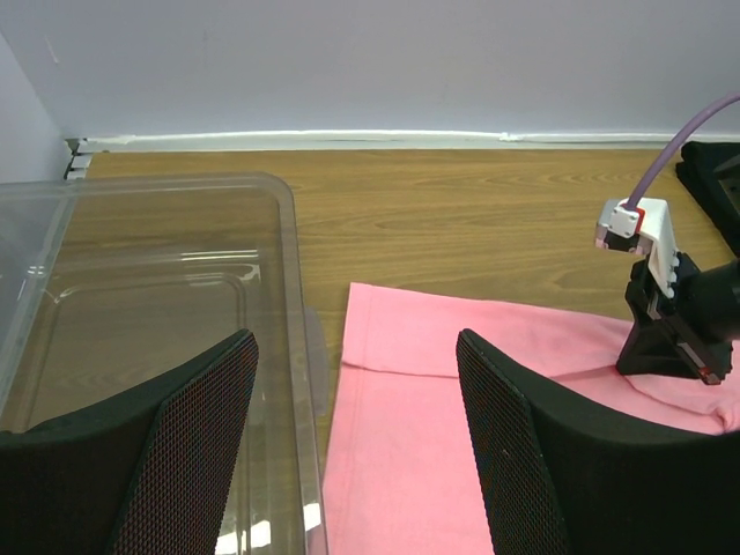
How far in front of the tool tip does the cloth seen at x=401, y=488 sit along the gripper's pointing direction, ignoring sideways offset, in centimetres? Reply in plain English. -> 2.4 cm ahead.
Sideways, where's the cloth seen at x=401, y=488 compared to the fingertips, in centimetres? Reply in plain English. -> I'd say 3.0 cm right.
